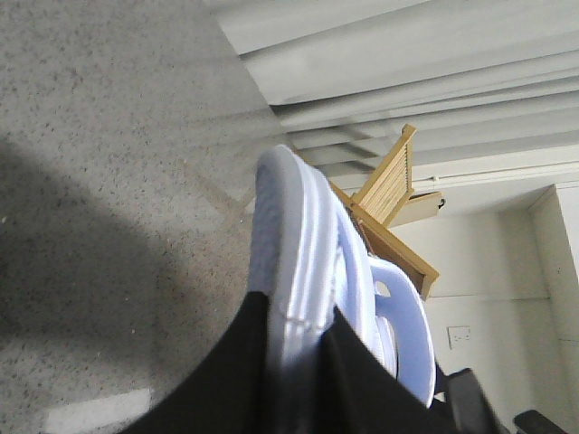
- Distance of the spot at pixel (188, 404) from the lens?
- It's roughly 66 mm from the lens.
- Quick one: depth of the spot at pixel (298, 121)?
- Its depth is about 953 mm.
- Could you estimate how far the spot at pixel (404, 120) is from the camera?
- Close to 981 mm.
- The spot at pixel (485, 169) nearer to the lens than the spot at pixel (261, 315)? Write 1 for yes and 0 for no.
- 0
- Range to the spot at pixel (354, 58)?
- Close to 750 mm.
